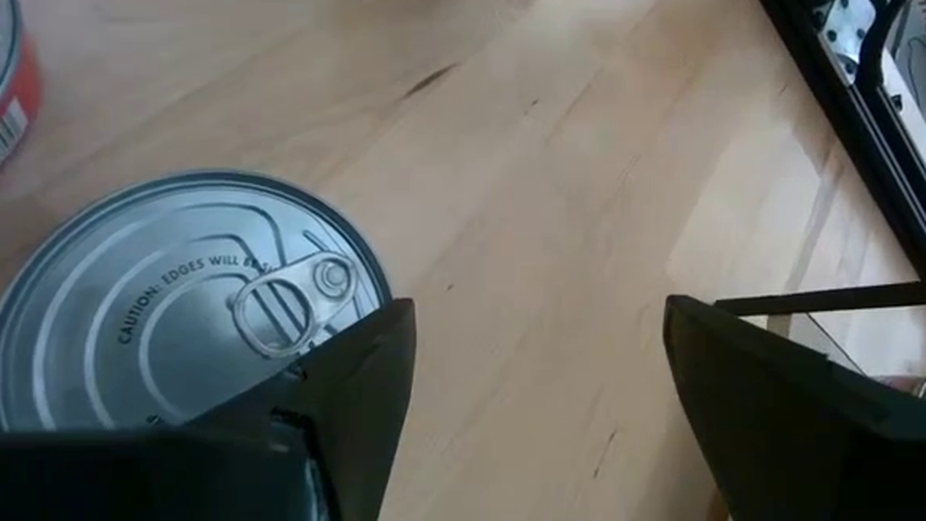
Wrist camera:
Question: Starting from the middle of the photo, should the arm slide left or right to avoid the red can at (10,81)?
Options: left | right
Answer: right

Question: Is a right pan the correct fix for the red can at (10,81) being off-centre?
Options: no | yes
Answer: no

